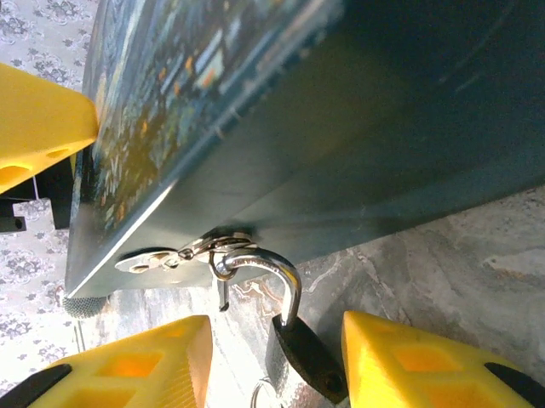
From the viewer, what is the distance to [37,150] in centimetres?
9.6

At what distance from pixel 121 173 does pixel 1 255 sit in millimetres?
668

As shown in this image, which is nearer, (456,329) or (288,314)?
(456,329)

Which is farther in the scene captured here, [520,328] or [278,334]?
[278,334]

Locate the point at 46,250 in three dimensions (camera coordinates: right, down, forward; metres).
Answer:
(-0.420, 0.085, 0.608)

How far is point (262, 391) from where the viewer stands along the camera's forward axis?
0.143 metres

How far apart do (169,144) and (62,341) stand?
2.522ft

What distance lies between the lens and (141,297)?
30.4 centimetres

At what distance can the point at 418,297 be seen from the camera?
0.092m

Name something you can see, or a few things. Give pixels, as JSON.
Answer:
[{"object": "clasp ring", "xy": [213, 266]}]

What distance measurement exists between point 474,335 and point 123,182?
0.294 ft

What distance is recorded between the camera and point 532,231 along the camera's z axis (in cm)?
7.2

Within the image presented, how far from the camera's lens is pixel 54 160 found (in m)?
0.106

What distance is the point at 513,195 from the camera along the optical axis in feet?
0.248

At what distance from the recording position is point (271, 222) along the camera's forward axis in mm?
75

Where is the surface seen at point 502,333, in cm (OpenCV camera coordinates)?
(5.2, 2.9, 7.5)

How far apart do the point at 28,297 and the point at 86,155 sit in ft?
2.075

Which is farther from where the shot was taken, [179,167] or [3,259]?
[3,259]
